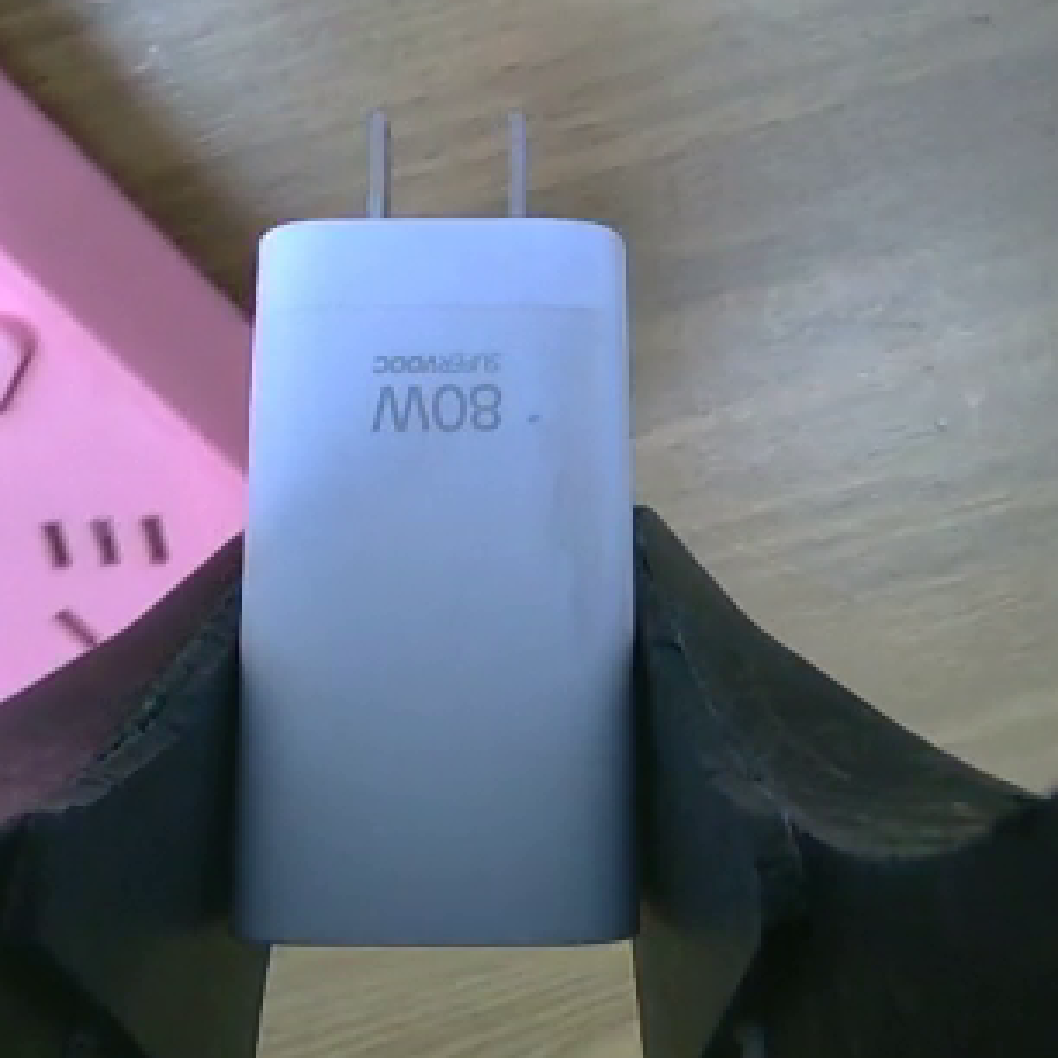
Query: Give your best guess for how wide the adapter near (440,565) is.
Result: The adapter near (440,565): about 1.2 inches.
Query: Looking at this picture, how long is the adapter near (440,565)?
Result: About 2.1 inches, I think.
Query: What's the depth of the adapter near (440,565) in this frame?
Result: Roughly 4.0 inches.
